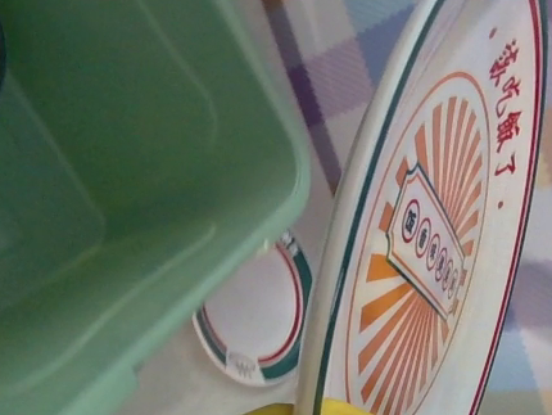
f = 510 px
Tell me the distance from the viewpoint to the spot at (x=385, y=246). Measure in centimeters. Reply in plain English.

In camera coordinates, the spot at (x=385, y=246) has a depth of 12.5 cm.

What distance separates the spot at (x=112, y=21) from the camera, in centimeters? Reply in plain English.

In this image, the depth of the spot at (x=112, y=21) is roughly 32.5 cm.

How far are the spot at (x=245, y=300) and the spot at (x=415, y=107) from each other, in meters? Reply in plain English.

The vector from the spot at (x=245, y=300) to the spot at (x=415, y=107) has a length of 0.404 m.

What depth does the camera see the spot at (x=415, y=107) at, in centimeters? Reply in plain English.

Relative to the camera, the spot at (x=415, y=107) sits at a depth of 12.2 cm.

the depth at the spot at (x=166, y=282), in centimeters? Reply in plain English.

The distance between the lens and the spot at (x=166, y=282) is 25.2 cm.

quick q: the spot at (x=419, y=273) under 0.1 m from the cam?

nope

